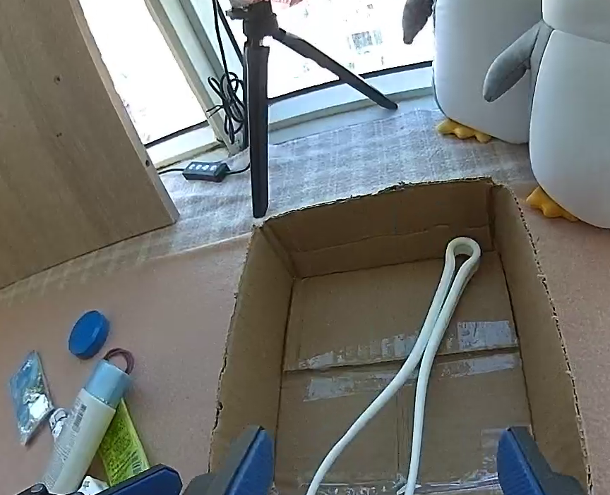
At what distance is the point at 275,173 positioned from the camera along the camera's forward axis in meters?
0.455

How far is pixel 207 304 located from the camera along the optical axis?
0.360 meters

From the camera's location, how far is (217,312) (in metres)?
0.349

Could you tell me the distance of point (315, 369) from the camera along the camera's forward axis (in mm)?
273

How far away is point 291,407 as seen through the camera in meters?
0.261

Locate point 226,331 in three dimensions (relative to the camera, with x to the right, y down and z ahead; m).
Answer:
(-0.062, 0.063, 0.332)

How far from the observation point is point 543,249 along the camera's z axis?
0.900 feet

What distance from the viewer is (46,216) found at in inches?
19.02

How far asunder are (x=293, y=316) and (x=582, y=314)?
0.197 m

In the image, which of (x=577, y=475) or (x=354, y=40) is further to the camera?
(x=354, y=40)

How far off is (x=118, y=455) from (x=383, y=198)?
26.5 cm

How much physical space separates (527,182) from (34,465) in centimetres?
51.3

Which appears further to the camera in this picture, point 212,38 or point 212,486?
point 212,38

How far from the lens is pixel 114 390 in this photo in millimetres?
298

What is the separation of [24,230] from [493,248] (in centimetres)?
55.8

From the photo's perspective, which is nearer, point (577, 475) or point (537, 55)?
point (577, 475)

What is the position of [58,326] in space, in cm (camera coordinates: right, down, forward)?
(-28.8, 7.7, 44.0)
